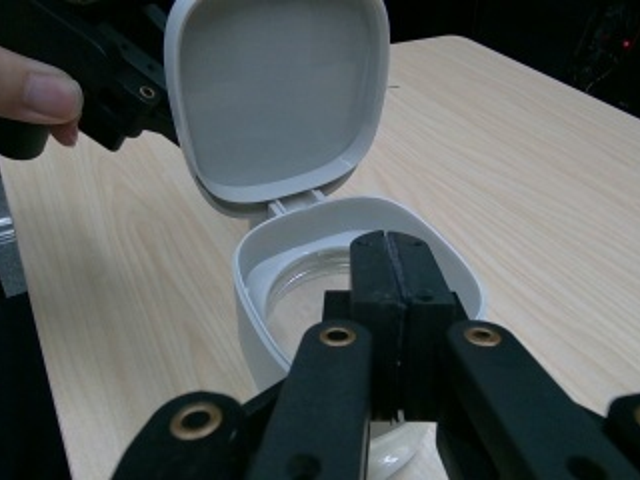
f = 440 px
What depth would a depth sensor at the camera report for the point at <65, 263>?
28.0 cm
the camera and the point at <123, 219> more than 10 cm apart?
yes
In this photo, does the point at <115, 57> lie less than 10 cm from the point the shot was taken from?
no
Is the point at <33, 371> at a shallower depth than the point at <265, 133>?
no
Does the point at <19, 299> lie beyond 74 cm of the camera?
no
